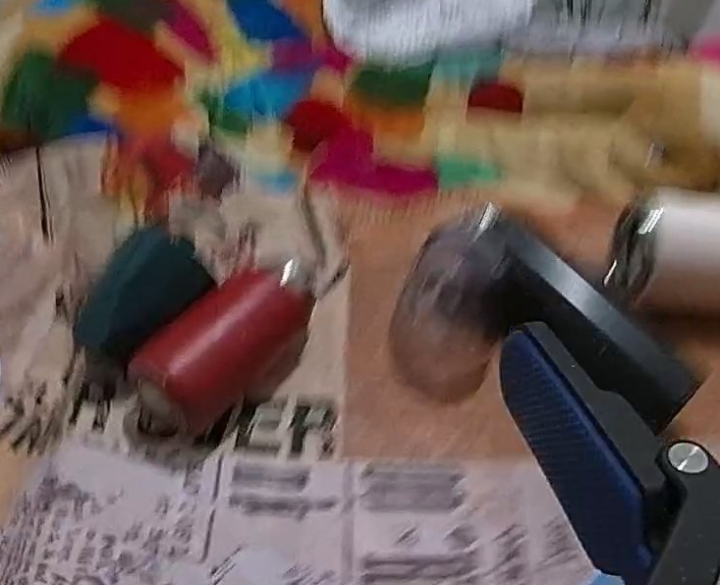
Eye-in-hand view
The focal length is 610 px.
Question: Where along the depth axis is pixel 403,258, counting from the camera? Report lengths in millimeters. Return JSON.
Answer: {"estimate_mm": 610}

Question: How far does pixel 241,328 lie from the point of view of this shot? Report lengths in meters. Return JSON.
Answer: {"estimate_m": 0.35}

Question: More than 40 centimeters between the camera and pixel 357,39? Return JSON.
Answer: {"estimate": true}

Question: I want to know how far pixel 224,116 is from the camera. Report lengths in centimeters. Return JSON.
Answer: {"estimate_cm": 80}

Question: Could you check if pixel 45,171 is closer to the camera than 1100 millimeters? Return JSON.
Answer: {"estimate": true}

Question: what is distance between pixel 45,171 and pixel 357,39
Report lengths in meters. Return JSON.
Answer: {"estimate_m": 0.59}

